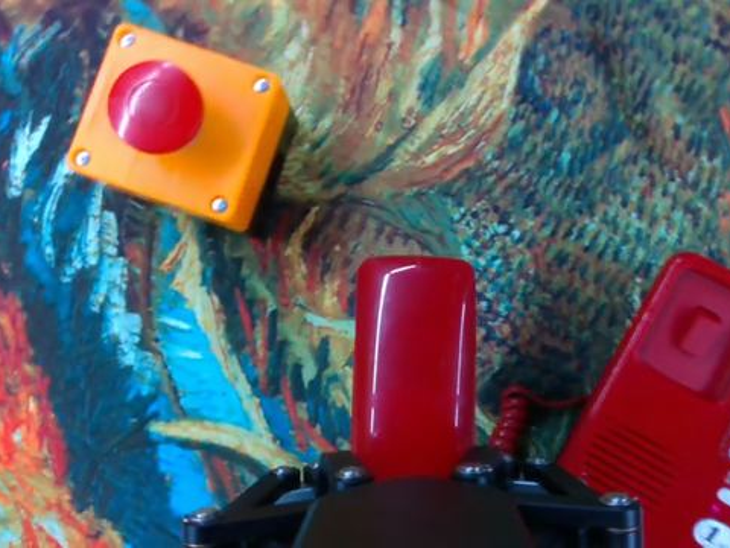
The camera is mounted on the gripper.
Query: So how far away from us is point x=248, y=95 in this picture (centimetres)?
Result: 32.0
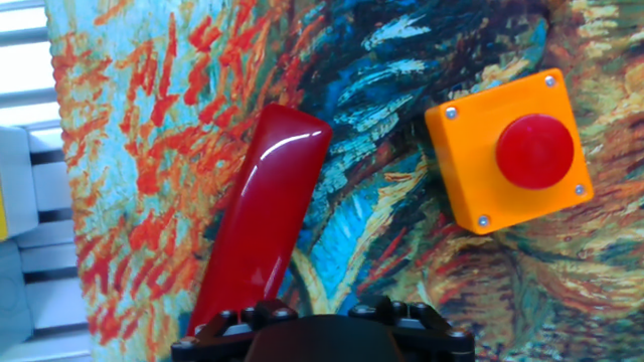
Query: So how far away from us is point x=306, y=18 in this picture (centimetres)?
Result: 30.9
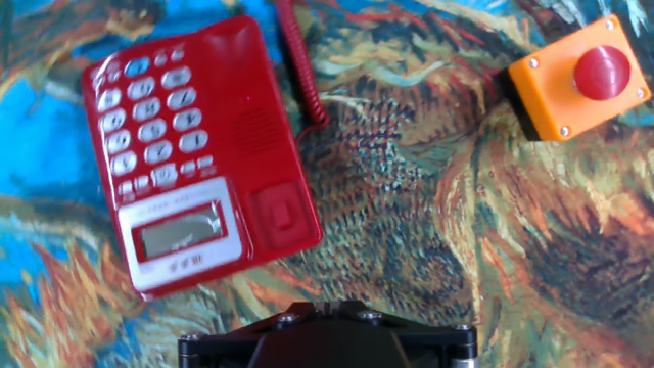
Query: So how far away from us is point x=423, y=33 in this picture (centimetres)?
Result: 41.6
